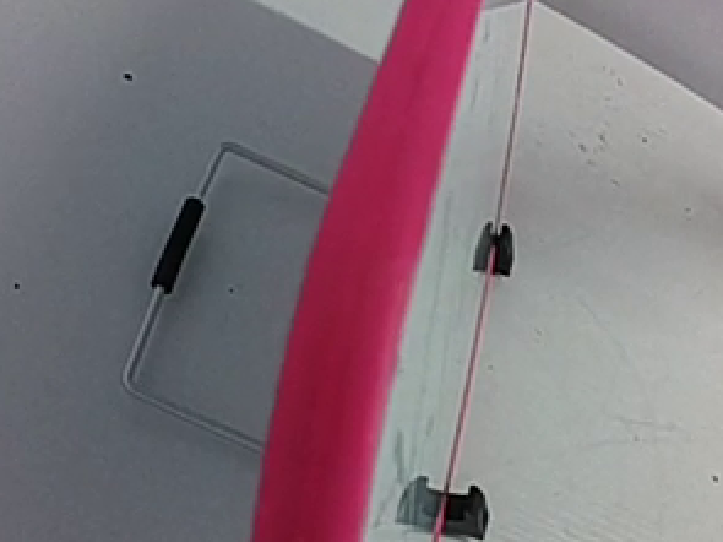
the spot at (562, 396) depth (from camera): 42.8 centimetres
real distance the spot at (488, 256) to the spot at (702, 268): 16.7 centimetres
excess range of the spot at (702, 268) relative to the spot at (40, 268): 15.3 centimetres
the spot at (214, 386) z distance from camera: 36.9 centimetres
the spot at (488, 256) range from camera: 46.8 centimetres
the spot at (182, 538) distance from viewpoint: 32.3 centimetres
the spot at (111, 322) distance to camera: 37.1 centimetres
